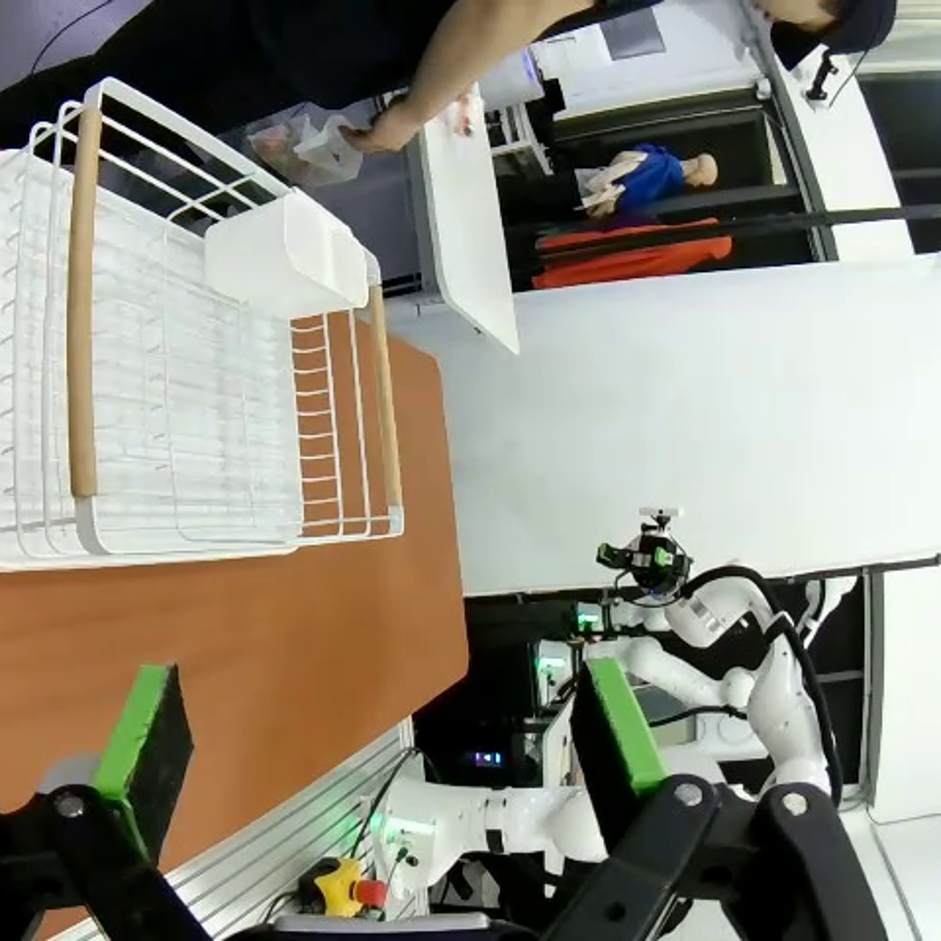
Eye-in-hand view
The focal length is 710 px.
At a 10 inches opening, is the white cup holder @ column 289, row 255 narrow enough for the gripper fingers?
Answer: yes
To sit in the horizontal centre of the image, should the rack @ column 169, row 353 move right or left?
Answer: right
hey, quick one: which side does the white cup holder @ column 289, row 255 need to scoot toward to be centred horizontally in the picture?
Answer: right
